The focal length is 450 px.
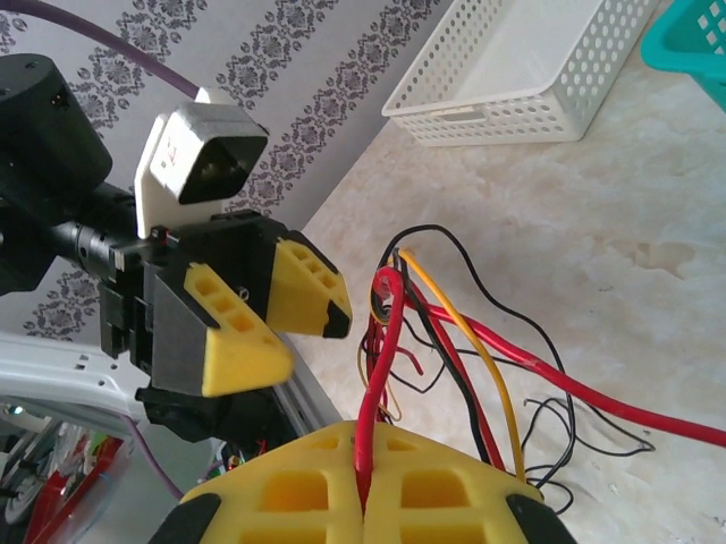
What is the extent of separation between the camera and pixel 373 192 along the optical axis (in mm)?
655

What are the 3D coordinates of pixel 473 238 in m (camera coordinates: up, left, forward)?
(0.040, -0.115, 0.466)

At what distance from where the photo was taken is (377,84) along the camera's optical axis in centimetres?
78.3

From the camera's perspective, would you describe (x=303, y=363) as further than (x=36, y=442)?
No

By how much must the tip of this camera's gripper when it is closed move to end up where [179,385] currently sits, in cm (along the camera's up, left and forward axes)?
(-1.3, 8.2, 10.5)

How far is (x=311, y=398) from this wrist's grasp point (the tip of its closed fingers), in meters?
0.43

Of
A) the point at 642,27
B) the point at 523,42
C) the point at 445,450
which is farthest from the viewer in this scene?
the point at 523,42

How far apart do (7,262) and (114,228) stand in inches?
2.92

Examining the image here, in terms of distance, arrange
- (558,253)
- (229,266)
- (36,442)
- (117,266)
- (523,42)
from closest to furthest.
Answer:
(117,266), (229,266), (558,253), (523,42), (36,442)

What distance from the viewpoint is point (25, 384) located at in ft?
1.36

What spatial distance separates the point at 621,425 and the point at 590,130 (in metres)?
0.29

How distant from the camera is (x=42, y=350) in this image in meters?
0.43

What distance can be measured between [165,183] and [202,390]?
0.318ft

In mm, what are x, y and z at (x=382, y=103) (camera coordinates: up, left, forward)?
(311, -35, 801)

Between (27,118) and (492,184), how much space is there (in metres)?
0.41

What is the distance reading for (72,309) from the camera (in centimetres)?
69.2

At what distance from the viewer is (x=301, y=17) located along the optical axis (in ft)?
2.26

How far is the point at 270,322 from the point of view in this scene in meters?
0.27

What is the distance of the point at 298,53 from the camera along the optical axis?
707mm

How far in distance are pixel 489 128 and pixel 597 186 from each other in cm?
14.3

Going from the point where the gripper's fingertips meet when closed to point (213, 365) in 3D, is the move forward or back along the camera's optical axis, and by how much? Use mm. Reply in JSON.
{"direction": "forward", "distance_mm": 90}

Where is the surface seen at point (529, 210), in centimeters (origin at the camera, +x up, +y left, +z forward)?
(6.5, -16.2, 43.6)

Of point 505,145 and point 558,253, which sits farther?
point 505,145

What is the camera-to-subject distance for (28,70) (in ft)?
0.70

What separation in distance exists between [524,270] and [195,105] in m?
0.31

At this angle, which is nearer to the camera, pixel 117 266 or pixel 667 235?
pixel 117 266

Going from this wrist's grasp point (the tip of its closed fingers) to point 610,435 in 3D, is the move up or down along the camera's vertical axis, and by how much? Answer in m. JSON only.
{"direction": "down", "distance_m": 0.068}
